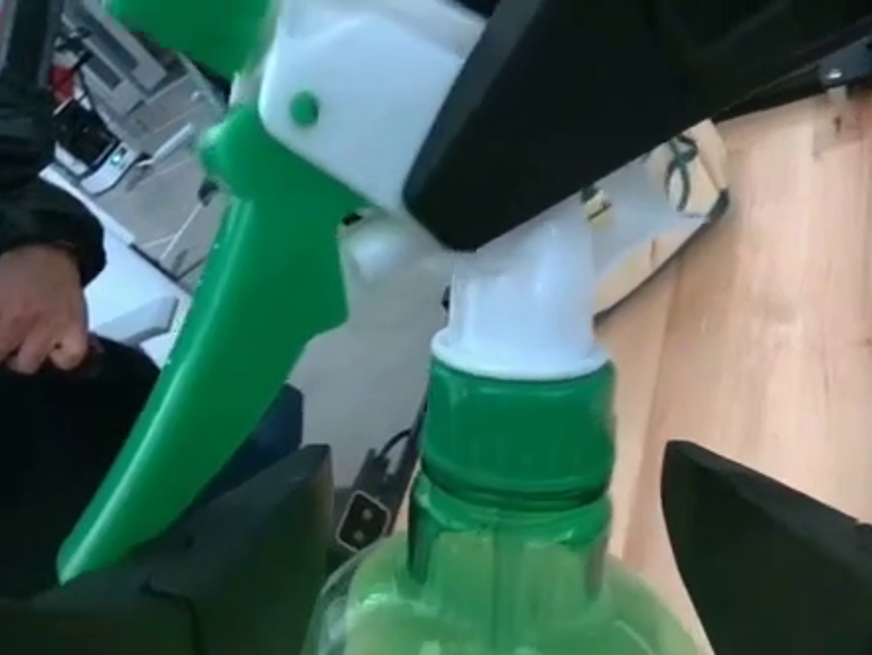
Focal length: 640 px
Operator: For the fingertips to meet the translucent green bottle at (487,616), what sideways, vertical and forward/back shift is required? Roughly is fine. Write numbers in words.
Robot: Left three millimetres, then down twelve millimetres, then back twenty-one millimetres.
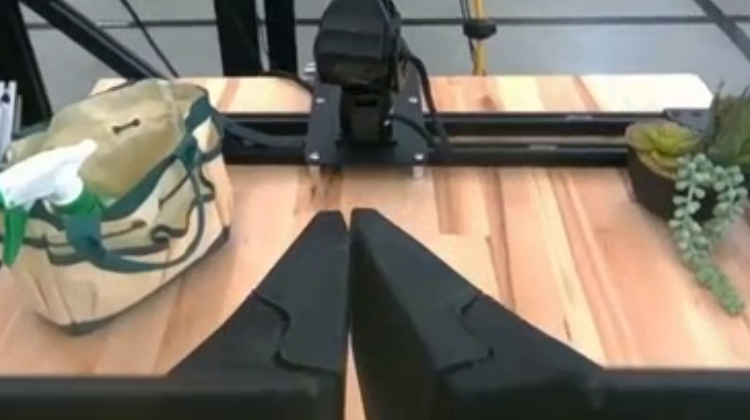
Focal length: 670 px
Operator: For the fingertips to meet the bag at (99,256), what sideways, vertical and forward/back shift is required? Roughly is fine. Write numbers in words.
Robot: Left one hundred thirty-nine millimetres, then down one hundred ninety-three millimetres, then forward three hundred five millimetres.
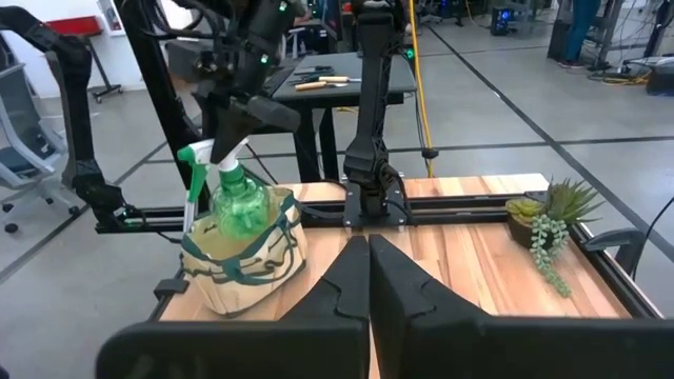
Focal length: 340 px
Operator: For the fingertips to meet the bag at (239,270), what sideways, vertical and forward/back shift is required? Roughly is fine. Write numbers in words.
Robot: Left one hundred forty-three millimetres, then down two hundred fifteen millimetres, then forward three hundred twelve millimetres.
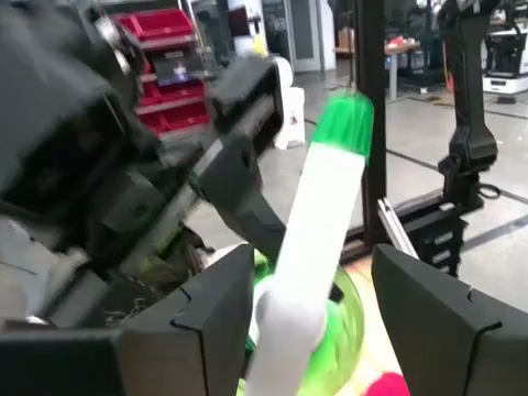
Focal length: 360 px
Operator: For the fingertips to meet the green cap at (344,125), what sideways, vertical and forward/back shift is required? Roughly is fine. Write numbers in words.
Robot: Right five millimetres, then up forty-three millimetres, then back nine millimetres.
